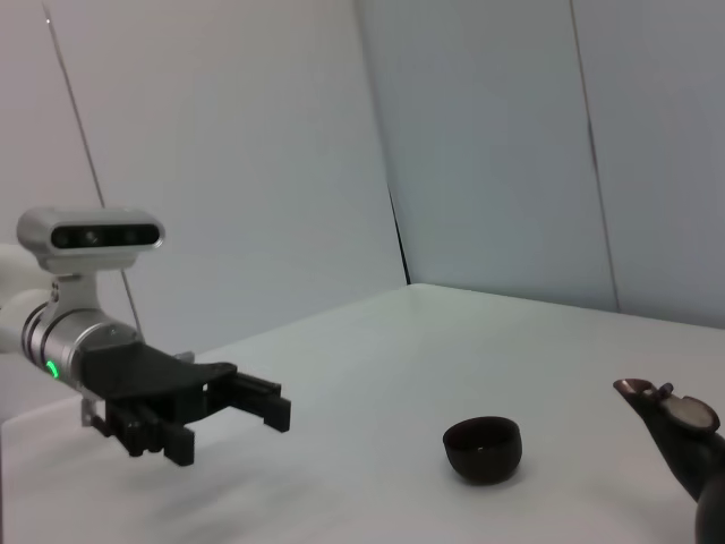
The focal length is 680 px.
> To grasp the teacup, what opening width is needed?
49 millimeters
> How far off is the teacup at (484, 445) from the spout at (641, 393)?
190 millimeters
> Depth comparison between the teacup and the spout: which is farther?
the teacup
